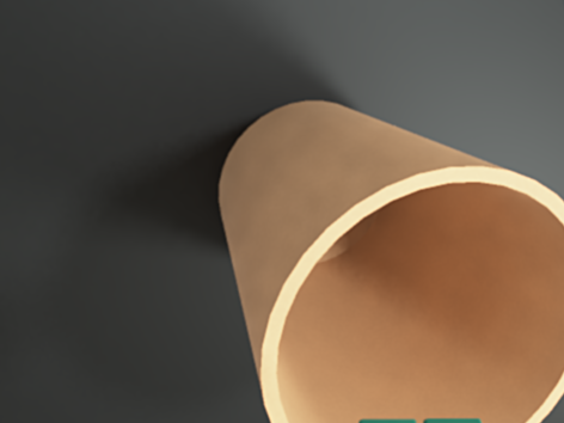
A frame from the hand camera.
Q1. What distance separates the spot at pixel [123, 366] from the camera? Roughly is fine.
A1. 25 cm.

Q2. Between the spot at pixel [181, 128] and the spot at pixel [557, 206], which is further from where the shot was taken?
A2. The spot at pixel [181, 128].

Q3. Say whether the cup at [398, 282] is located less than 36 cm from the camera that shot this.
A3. Yes.

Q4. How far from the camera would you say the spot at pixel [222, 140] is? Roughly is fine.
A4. 24 cm.

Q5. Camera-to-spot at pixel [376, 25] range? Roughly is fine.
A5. 24 cm.

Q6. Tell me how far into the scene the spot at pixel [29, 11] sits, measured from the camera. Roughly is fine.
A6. 21 cm.

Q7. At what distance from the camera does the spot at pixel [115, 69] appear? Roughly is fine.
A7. 22 cm.

